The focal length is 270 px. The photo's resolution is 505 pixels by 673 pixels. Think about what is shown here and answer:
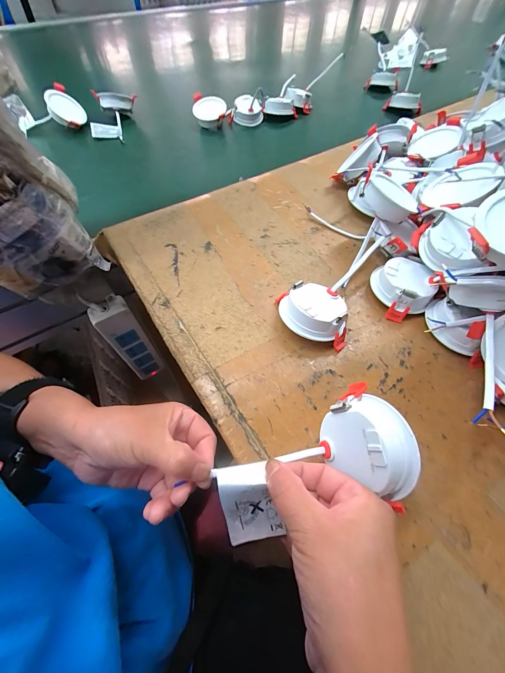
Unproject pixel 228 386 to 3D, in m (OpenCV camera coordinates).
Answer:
(-0.022, 0.048, 0.255)

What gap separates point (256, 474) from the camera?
0.191 metres

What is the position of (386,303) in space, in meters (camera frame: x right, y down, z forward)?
(0.154, -0.038, 0.307)

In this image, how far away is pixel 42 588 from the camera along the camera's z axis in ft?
0.567

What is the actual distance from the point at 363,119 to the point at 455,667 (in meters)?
0.934

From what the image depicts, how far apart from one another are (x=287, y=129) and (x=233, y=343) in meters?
0.604

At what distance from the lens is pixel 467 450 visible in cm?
23.7

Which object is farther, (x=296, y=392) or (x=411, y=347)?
(x=411, y=347)

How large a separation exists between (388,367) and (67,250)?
0.377 metres

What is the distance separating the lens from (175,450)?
182mm

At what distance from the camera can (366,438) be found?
0.598 ft

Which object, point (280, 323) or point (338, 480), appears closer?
point (338, 480)

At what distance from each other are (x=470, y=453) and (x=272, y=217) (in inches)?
14.05

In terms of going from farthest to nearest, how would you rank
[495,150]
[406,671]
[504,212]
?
1. [495,150]
2. [504,212]
3. [406,671]

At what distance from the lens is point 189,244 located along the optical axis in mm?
360

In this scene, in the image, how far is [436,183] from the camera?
13.31 inches

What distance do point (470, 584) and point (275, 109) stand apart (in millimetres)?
805

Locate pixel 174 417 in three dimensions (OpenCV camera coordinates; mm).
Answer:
(-63, 66, 217)

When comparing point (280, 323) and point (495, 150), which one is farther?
point (495, 150)

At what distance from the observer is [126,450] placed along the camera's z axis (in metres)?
0.185

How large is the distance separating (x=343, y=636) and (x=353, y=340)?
224mm

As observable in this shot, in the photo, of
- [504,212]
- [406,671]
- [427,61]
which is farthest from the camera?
[427,61]

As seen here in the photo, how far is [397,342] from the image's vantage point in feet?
0.941
